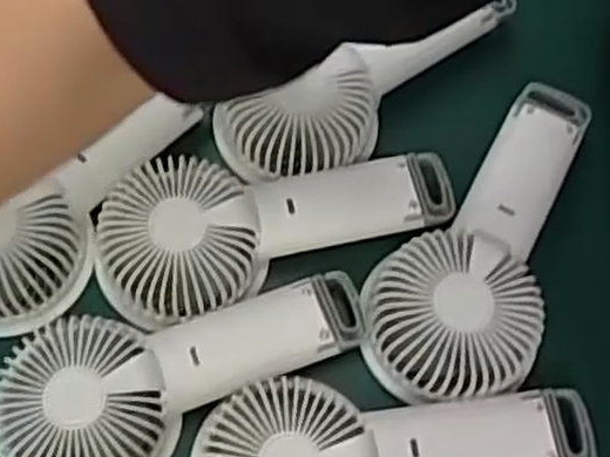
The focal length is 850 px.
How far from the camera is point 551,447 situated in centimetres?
39.6

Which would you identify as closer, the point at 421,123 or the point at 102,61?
the point at 102,61

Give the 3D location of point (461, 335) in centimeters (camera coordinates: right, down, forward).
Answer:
(7.3, 5.0, 40.3)

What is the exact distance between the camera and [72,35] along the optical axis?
30.9 centimetres

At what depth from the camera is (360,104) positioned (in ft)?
1.456

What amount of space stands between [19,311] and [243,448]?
0.136 metres

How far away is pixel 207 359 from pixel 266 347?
0.029m

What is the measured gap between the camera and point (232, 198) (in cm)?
42.2

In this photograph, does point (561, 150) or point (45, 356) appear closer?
point (45, 356)

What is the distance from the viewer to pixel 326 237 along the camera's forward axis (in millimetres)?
435

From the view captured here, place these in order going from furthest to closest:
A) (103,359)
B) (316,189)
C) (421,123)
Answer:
(421,123) → (316,189) → (103,359)

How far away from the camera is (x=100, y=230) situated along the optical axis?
42.0 centimetres

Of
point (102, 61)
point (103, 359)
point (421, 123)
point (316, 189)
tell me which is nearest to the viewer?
point (102, 61)

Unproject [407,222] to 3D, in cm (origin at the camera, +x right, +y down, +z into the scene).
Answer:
(5.2, -0.3, 43.8)

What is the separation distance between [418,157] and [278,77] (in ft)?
0.378

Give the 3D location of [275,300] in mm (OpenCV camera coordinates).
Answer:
(-15, 35, 417)

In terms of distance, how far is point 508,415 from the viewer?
0.400 metres

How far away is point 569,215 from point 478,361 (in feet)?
0.357

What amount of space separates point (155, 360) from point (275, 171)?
0.404ft

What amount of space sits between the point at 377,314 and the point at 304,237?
5.3cm

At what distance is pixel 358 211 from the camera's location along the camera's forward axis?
17.13 inches

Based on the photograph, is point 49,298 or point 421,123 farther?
point 421,123

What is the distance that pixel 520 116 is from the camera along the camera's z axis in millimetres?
460
